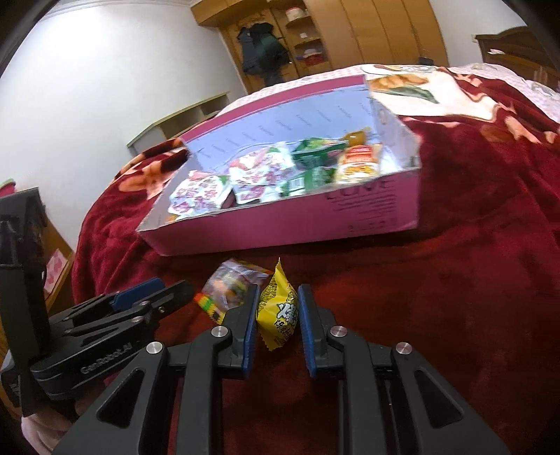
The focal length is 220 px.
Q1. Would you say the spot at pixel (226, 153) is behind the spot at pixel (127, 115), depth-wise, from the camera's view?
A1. no

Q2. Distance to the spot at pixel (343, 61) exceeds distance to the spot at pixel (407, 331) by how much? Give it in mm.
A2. The additional distance from the camera to the spot at pixel (343, 61), beyond the spot at pixel (407, 331), is 1828 mm.

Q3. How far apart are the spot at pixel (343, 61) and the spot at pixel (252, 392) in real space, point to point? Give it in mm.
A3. In the real scene, the spot at pixel (343, 61) and the spot at pixel (252, 392) are separated by 2985 mm, point to point.

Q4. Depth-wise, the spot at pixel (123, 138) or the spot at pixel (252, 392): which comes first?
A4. Measured from the camera, the closer of the spot at pixel (123, 138) and the spot at pixel (252, 392) is the spot at pixel (252, 392).

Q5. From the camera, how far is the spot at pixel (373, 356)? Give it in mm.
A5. The range from the camera to the spot at pixel (373, 356) is 65 mm.

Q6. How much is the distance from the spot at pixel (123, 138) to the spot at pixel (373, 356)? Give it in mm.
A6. Taking depth into account, the spot at pixel (123, 138) and the spot at pixel (373, 356) are 1872 mm apart.

